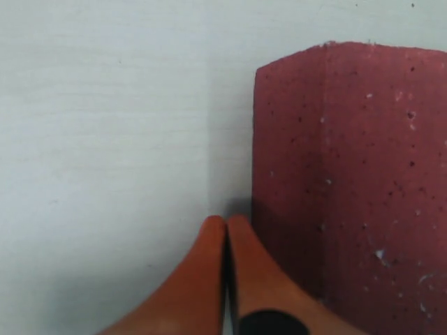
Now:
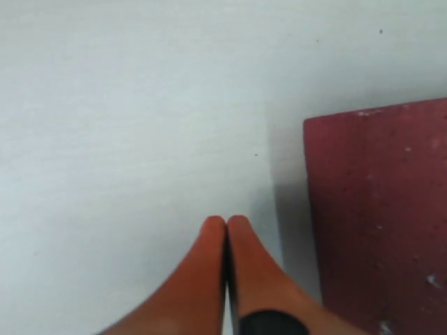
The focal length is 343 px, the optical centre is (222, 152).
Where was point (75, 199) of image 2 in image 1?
[106, 144]
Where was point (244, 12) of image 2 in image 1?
out of view
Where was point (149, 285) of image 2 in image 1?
[179, 246]
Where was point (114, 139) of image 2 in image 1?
[153, 82]
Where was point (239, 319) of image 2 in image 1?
on the gripper
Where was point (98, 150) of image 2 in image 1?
[136, 92]
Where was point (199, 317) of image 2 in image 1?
on the gripper
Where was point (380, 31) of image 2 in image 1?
[415, 4]
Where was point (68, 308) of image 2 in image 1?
[91, 267]
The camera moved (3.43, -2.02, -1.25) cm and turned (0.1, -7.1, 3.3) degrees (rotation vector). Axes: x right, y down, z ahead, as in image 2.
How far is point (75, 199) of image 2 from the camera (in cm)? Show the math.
In image 1: (106, 144)
Lens distortion: small
With the camera's turn undone = (106, 144) rotated by (-0.1, 7.1, -3.3) degrees = (151, 150)
Disparity in x = 151 - 75 = 76 px
Pixels from centre = 151 - 222 = -71 px
Depth = (focal length × move right - pixels from centre × move ahead) / disparity = (343 × 3.43 - (-71) × (-1.25)) / 76 = (1176.49 - 88.75) / 76 = 1087.74 / 76 = 14.3 cm
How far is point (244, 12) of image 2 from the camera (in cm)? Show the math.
In image 1: out of view, so can't triangulate
Depth by eye ≈ 15.8 cm
